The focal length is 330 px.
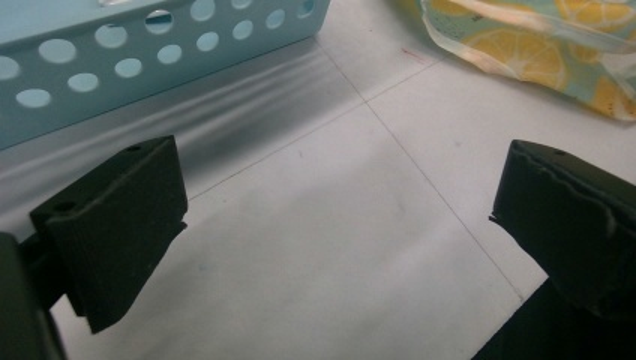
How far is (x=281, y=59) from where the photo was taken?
6.08 inches

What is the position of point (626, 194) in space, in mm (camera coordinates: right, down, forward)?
(57, 3, 60)

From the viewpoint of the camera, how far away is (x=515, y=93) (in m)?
0.173

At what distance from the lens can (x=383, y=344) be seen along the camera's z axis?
0.117 metres

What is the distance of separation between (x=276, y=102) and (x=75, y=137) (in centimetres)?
8.0

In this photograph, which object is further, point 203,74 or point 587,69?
point 587,69

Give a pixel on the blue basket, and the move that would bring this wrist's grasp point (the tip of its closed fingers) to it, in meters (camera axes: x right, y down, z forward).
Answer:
(113, 62), offset (-0.073, -0.035, 0.001)

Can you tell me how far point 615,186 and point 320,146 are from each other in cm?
9.8

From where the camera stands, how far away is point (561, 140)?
0.547ft

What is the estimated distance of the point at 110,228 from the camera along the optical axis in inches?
2.38

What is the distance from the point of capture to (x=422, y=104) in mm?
159

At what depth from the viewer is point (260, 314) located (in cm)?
11.4

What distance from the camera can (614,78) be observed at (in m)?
0.174

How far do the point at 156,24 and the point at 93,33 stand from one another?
0.019 m

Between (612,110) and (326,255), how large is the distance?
17.9 cm

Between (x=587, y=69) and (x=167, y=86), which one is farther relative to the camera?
(x=587, y=69)

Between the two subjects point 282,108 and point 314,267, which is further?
point 282,108

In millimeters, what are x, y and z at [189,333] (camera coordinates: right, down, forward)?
(-43, 51, 108)
